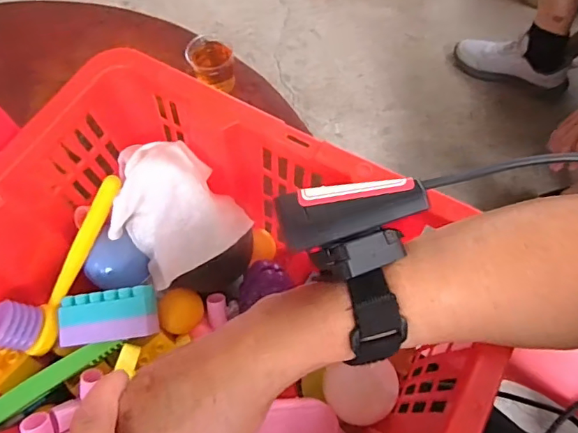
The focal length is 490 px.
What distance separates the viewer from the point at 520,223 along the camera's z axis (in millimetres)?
240

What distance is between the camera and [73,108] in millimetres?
364

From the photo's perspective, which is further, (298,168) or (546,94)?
(546,94)

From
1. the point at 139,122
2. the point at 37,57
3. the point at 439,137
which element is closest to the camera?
the point at 139,122

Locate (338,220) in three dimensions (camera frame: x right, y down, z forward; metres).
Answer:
(0.024, 0.002, 0.234)

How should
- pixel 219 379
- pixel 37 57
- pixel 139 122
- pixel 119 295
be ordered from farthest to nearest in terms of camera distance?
pixel 37 57
pixel 139 122
pixel 119 295
pixel 219 379

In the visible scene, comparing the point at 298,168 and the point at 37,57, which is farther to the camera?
the point at 37,57

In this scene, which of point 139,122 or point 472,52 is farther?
point 472,52

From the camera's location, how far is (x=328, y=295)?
23.2cm

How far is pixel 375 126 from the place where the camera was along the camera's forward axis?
45.12 inches

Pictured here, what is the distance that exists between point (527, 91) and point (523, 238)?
106.8cm

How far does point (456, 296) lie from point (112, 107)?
30.1 centimetres

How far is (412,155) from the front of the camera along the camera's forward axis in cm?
113.1

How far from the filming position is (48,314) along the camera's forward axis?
0.375 m

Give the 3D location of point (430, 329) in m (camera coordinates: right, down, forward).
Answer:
(0.068, 0.054, 0.235)

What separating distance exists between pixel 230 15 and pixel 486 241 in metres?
1.239

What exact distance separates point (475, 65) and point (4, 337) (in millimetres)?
1117

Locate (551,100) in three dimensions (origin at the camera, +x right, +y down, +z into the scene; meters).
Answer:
(0.619, -0.272, 1.149)

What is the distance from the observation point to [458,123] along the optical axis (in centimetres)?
115.2

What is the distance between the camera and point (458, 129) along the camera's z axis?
1.150m

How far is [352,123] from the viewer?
115.8 centimetres

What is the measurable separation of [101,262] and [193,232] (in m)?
0.092

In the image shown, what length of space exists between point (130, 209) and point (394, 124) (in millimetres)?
866
